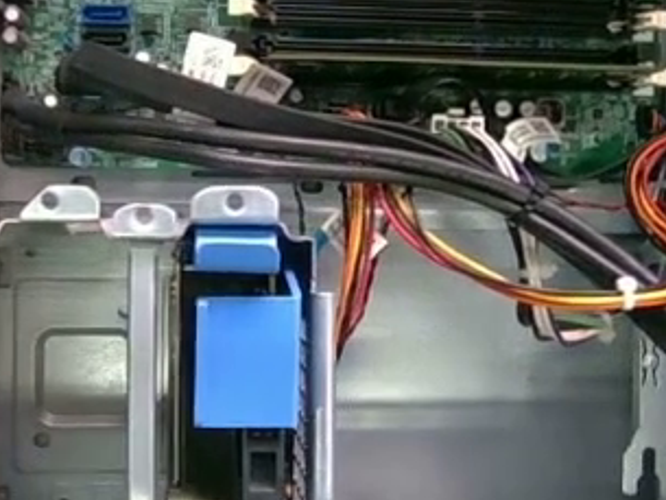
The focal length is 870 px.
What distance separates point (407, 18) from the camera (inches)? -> about 12.1 inches
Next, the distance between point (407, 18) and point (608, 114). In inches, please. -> about 3.5 inches
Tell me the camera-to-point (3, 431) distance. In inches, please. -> about 12.2 inches
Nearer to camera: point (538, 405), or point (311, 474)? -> point (311, 474)
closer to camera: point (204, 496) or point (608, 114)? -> point (204, 496)
